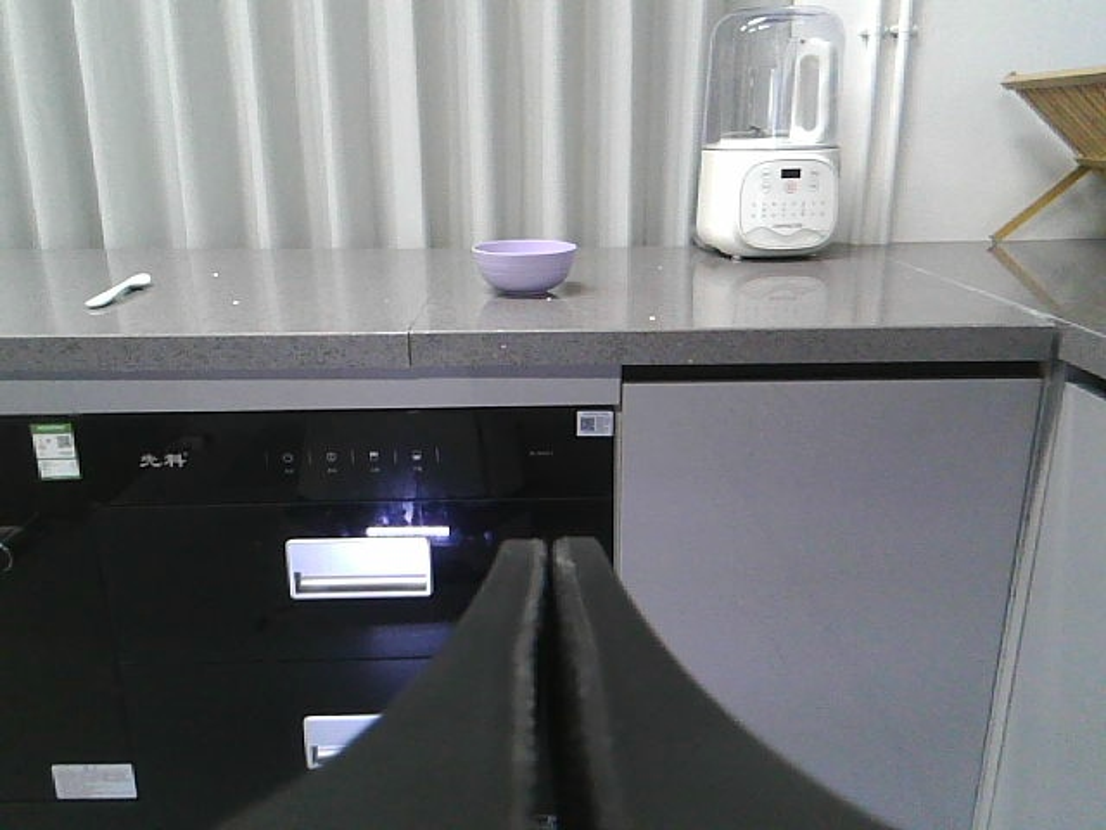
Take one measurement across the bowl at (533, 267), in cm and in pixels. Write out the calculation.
True size ≈ 11.6 cm
Edges: (477, 267), (569, 267)
Apparent size = 569 − 477 = 92 px
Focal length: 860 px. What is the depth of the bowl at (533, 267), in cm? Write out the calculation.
Distance = focal length × true size / apparent size = 860 × 11.6 / 92 = 108.4 cm
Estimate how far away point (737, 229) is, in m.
1.30
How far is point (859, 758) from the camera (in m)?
1.08
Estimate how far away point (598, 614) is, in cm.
9.7
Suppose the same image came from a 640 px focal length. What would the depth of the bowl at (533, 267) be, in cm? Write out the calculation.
Distance = focal length × true size / apparent size = 640 × 11.6 / 92 = 80.7 cm
